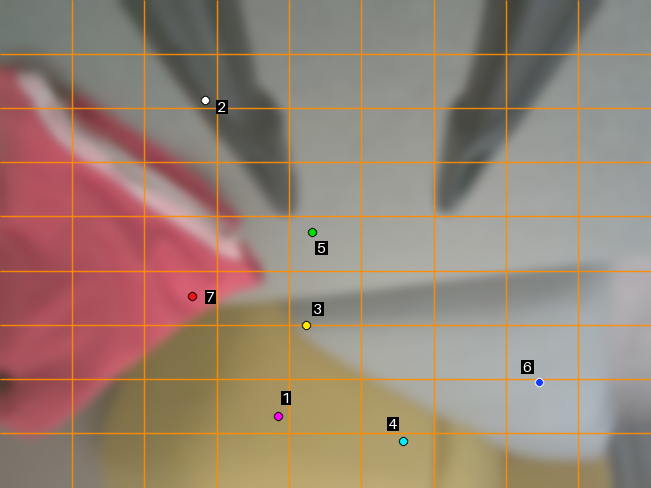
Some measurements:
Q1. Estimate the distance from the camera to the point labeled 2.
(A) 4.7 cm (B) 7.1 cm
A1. (B)

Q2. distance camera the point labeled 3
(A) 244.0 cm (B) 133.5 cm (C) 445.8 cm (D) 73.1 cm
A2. (D)

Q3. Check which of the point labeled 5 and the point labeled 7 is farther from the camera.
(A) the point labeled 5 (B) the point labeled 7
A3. (A)

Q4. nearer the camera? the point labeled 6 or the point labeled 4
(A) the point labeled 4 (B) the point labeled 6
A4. (B)

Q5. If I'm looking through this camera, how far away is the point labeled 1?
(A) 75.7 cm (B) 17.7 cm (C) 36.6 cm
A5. (A)

